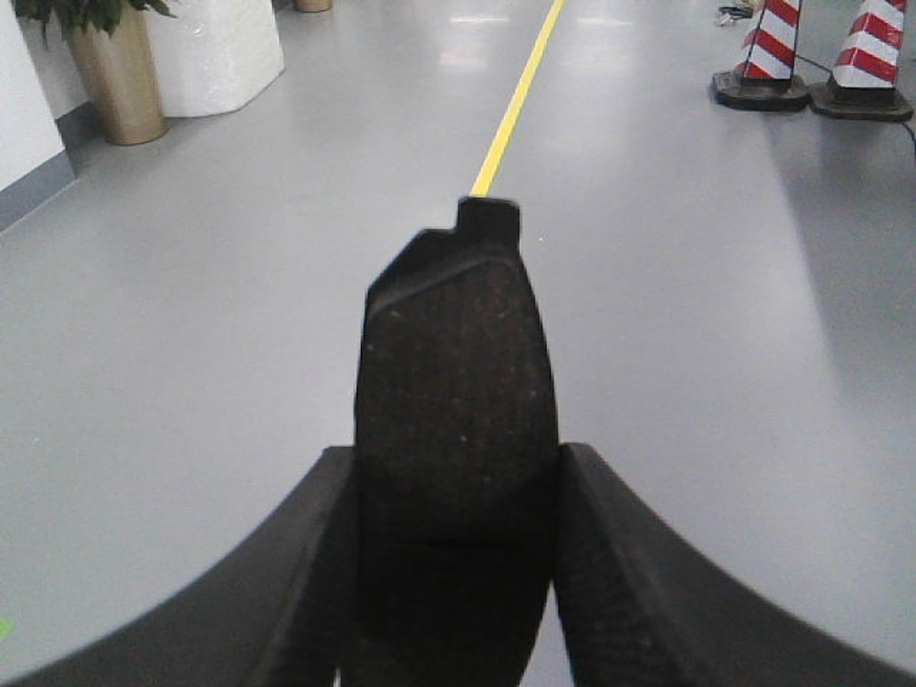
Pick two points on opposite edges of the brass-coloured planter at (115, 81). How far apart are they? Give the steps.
Real size ≈ 25.9 cm
Edges: (88, 92), (154, 68)
Size in pixels = sqrt((154 - 88)^2 + (92 - 68)^2) = 70 px
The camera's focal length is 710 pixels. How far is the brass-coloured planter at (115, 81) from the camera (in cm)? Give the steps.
Depth = focal length * real size / size in pixels = 710 * 25.9 / 70 = 262.7 cm
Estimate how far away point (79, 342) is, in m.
1.813
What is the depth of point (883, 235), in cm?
214.4
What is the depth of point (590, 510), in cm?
10.3
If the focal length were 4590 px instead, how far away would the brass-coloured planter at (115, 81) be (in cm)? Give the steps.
Depth = focal length * real size / size in pixels = 4590 * 25.9 / 70 = 1698.3 cm
